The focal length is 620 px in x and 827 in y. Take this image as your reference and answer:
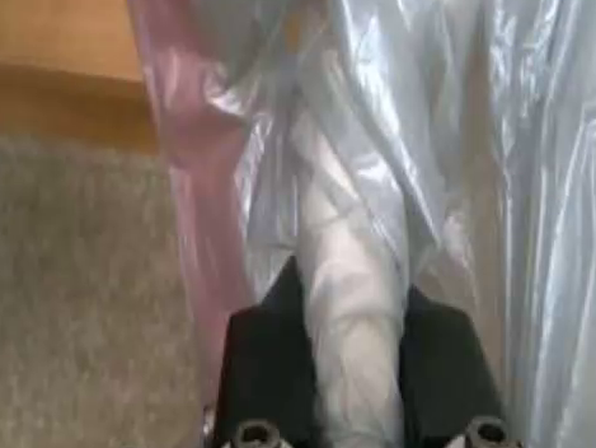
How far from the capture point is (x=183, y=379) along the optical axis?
0.360m

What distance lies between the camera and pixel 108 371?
0.356m

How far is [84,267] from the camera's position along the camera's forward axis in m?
0.381

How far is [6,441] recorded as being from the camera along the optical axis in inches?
13.10

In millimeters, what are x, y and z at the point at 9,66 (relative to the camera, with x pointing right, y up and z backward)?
(-169, 69, -363)

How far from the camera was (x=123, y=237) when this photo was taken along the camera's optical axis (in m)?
0.393

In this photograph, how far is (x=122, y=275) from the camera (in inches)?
15.04

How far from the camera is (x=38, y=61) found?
0.365 meters

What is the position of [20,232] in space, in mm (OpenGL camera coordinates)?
(-174, -4, -386)

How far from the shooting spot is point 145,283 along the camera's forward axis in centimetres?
38.2

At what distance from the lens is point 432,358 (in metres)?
0.111
